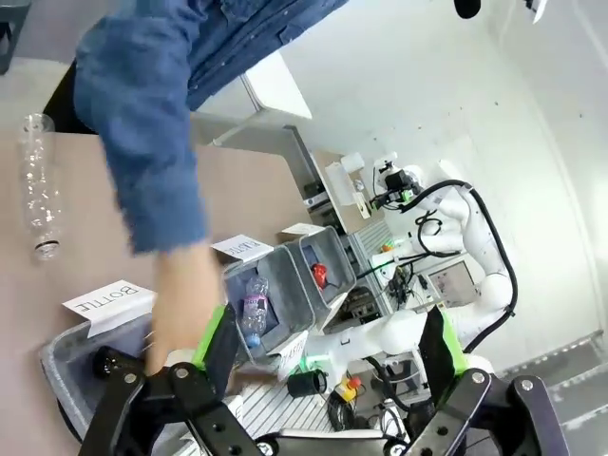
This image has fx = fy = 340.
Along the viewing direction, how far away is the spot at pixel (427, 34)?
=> about 296 cm
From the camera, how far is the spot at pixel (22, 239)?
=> about 40 cm
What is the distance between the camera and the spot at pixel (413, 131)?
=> about 355 cm
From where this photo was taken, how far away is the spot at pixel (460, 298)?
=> about 278 cm
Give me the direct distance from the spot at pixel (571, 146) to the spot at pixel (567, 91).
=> about 58 cm
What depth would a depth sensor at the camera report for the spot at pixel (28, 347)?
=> about 36 cm
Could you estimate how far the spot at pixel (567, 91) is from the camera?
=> about 239 cm
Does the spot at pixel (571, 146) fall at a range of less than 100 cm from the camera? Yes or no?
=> no
